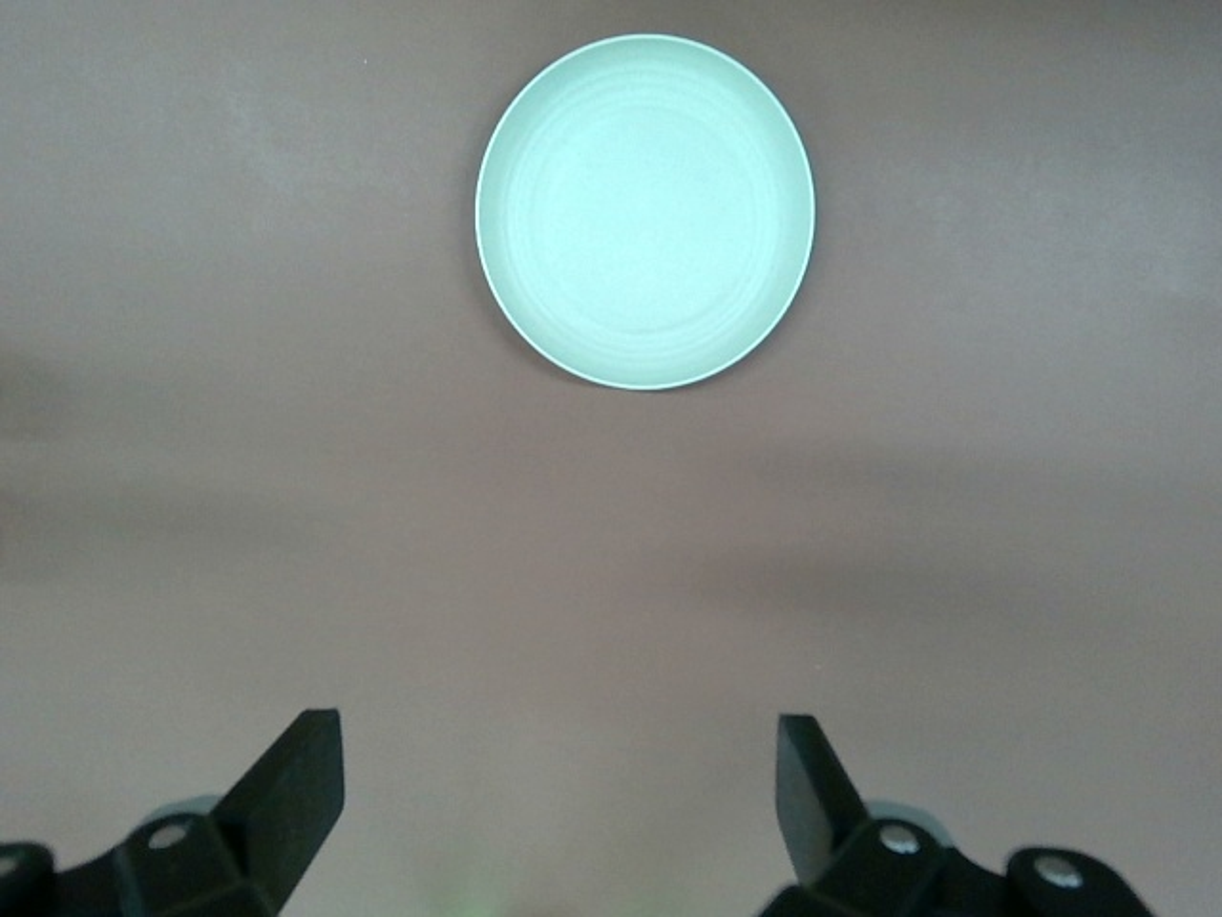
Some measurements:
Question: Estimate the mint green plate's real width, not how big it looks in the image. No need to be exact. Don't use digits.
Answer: Two hundred twenty-three millimetres.

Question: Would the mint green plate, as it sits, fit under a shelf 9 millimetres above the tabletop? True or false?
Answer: False.

